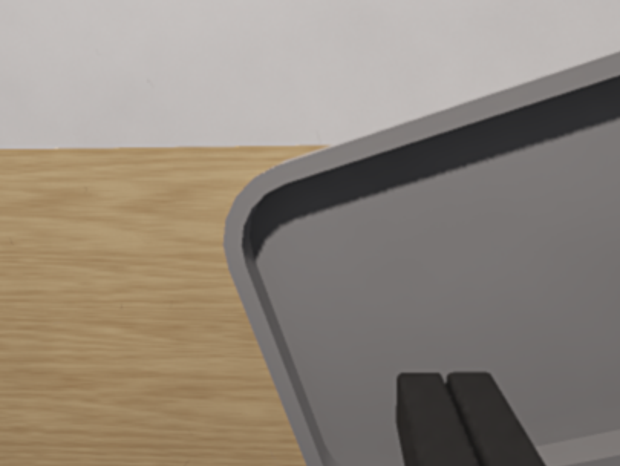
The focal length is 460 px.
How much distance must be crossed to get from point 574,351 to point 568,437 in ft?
0.136

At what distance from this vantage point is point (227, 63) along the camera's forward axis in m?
0.172

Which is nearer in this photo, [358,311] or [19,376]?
[358,311]

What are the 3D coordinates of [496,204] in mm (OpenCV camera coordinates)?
(70, -11, 171)

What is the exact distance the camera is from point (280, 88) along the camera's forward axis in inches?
6.78

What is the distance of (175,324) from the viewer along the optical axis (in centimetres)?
20.0

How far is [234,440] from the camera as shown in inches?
8.34

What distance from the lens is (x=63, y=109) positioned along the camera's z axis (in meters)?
0.182

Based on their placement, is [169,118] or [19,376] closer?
[169,118]

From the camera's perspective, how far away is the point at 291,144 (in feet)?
0.580

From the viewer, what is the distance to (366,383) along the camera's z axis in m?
0.195

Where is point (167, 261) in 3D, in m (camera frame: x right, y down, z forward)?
(-0.060, 0.012, 0.193)

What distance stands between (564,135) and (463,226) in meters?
0.047

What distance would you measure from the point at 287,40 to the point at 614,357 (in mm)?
179

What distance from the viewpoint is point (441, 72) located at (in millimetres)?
165
